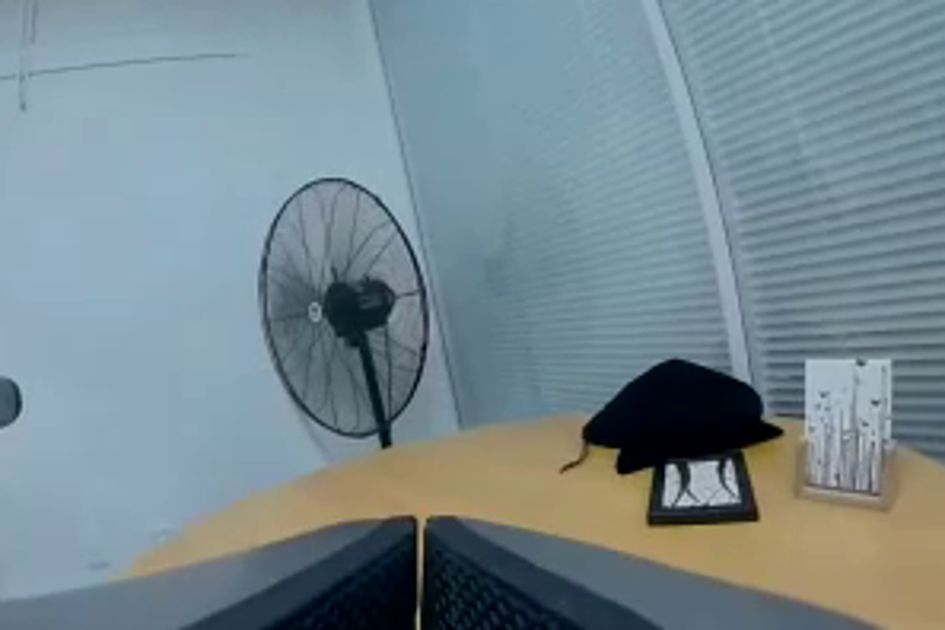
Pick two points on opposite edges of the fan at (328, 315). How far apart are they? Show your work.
Actual span ≈ 51.3 cm
Edge pixels: (265, 322), (424, 306)
Span in pixels = √((424 - 265)² + (322 - 306)²) = 160 px
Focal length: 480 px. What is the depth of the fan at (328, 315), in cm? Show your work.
Distance from the camera = focal length · actual span / span in pixels = 480 · 51.3 / 160 = 153.9 cm
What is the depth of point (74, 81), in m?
1.481
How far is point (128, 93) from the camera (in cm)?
156.7
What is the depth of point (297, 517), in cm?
65.8
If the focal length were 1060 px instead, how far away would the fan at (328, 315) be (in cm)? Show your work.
Distance from the camera = focal length · actual span / span in pixels = 1060 · 51.3 / 160 = 339.9 cm
